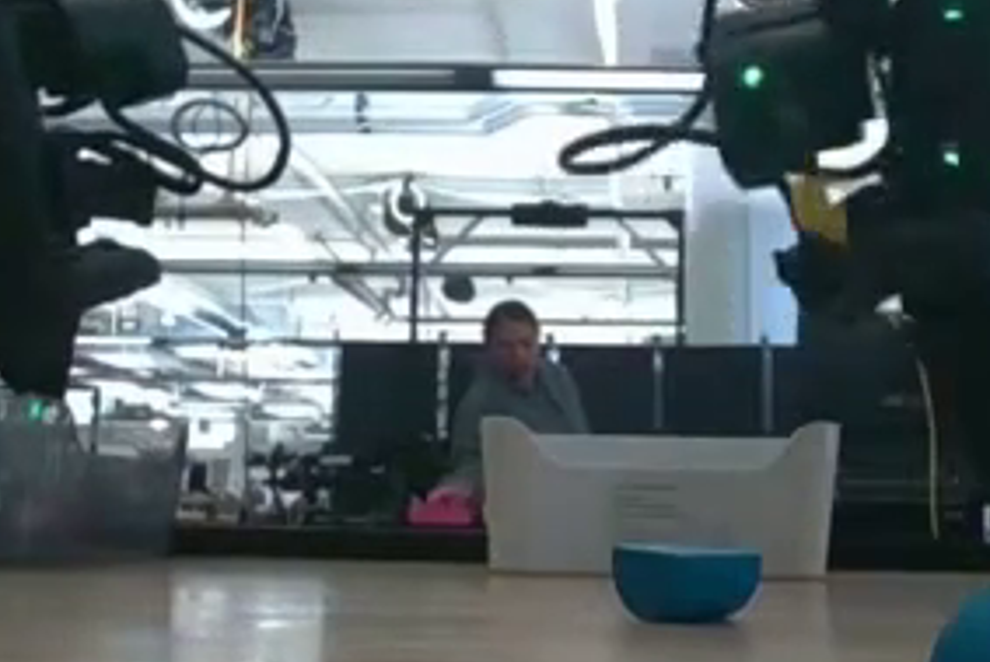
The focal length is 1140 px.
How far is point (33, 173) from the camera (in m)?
0.570
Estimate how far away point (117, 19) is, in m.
0.589
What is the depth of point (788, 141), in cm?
49.1
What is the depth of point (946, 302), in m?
0.429
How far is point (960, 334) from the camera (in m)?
0.445
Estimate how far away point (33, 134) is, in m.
0.567
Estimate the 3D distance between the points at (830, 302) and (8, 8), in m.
0.417
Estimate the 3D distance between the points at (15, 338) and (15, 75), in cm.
12.9
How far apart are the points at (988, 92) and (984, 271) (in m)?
0.110
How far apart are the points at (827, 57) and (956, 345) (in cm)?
13.1
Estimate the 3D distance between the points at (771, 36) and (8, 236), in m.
0.386
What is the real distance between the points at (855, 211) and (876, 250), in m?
0.082
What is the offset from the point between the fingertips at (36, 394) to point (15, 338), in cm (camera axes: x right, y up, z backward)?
1.7, 2.9, 5.4
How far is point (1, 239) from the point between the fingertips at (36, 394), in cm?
10.1
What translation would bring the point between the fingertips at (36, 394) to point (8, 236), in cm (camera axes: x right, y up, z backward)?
1.8, 7.9, 6.2
